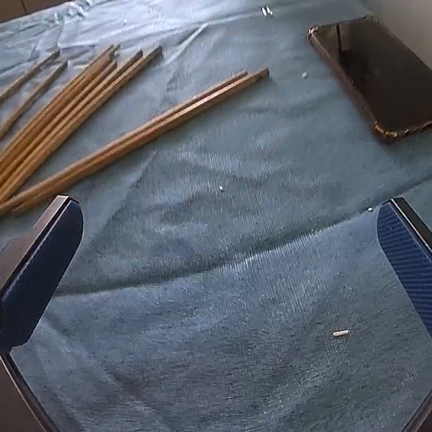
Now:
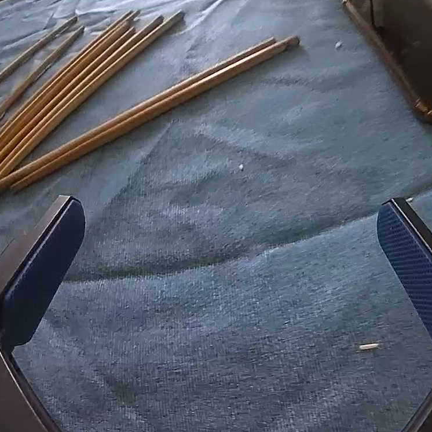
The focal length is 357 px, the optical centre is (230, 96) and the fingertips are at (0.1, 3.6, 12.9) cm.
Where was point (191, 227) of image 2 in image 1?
[181, 241]
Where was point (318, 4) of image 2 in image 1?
[286, 37]
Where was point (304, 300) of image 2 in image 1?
[283, 297]
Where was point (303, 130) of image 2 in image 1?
[274, 153]
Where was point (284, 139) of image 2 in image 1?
[258, 161]
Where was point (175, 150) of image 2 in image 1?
[161, 175]
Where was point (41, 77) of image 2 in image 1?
[30, 109]
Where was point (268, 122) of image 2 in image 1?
[243, 147]
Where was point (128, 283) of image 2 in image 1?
[128, 292]
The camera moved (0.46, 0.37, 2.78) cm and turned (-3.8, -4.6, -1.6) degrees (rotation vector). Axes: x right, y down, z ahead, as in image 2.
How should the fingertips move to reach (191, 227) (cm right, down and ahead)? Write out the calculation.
Same point in image 1: (181, 241)
Lens distortion: too large to triangulate
Depth by eye ~ 16.6 cm
Right of the camera ~ -1.9 cm
Down from the camera ~ 6.4 cm
From the fingertips = (right, down, depth) - fingertips = (-1.9, 6.4, 16.6) - (0.1, 3.6, 12.9) = (-2.0, 2.8, 3.7) cm
Between the fingers? no
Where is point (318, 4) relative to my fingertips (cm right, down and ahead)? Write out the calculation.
Same point in image 1: (286, 37)
Lens distortion: small
With the camera's turn undone = (286, 37) rotated by (3.8, 4.6, 1.6) degrees = (319, 13)
Parallax in y = 13 - 4 = 9 px, too small to triangulate
Depth by eye ~ 31.3 cm
Right of the camera ~ 8.1 cm
Down from the camera ~ -8.5 cm
From the fingertips = (right, down, depth) - fingertips = (8.1, -8.5, 31.3) - (0.1, 3.6, 12.9) = (8.0, -12.1, 18.4) cm
Between the fingers? no
